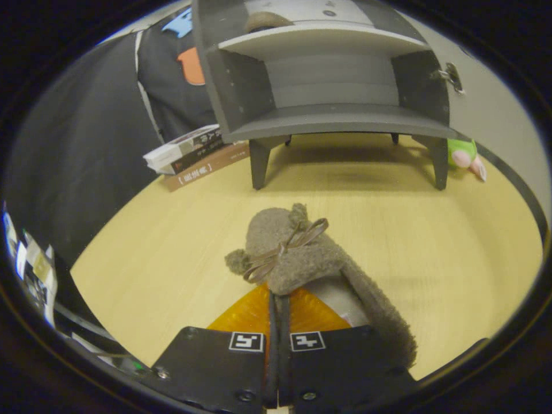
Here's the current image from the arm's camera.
### what depth is point (204,249) at
(A) 9.4 inches (B) 17.2 inches
A

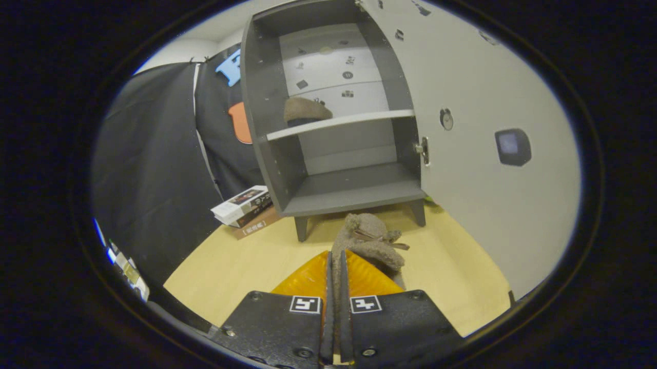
### what depth is the cabinet at (349,192) at
(A) 24.3 inches (B) 38.4 inches (C) 15.4 inches
C

